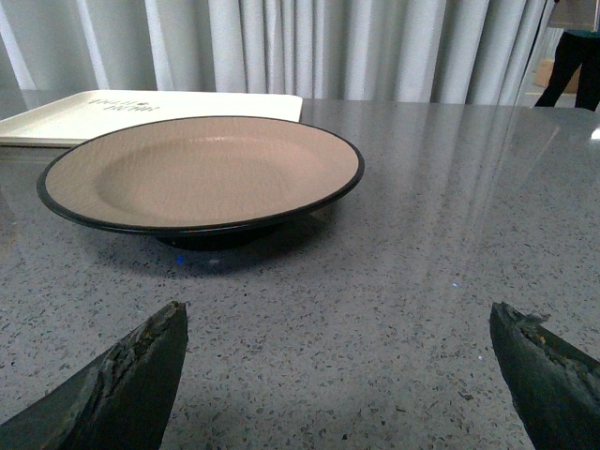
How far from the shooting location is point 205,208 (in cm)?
27.3

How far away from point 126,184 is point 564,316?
299 millimetres

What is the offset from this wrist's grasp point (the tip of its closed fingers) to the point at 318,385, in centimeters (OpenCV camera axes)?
(0.0, 4.6, 6.4)

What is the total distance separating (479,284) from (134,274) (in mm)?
213

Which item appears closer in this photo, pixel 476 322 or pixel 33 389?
pixel 33 389

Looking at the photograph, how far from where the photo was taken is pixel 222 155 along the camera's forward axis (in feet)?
1.115

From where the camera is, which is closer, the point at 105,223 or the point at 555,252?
the point at 105,223

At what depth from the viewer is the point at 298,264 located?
9.55 inches

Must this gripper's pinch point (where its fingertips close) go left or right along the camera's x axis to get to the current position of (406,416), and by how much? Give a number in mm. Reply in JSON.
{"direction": "right", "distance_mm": 36}

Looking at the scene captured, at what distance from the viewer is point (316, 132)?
32.9 cm

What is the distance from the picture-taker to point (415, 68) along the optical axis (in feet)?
2.210

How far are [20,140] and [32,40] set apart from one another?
0.386 m

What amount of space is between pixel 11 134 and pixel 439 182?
0.518m

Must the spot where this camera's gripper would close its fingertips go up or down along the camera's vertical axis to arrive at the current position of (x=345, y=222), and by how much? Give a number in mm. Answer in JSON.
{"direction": "up", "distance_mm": 28}

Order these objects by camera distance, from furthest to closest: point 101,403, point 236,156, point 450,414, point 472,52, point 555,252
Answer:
point 472,52, point 236,156, point 555,252, point 450,414, point 101,403

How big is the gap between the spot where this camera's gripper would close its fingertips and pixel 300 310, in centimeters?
10.7

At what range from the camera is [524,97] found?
0.680 metres

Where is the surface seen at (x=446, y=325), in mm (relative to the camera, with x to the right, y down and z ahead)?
(78, 51, 197)

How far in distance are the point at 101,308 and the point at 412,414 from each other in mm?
167

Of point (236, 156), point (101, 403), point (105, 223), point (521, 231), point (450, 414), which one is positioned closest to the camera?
point (101, 403)

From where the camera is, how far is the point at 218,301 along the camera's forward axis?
211 millimetres

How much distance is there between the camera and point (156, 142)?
326mm

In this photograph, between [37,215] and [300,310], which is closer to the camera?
[300,310]

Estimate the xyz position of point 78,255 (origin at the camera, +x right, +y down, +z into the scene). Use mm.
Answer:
(-149, 17, 248)

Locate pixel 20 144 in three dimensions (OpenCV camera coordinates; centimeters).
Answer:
(-33.4, -10.1, 44.0)

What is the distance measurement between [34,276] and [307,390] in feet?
0.608

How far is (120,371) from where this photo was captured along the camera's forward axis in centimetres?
7.1
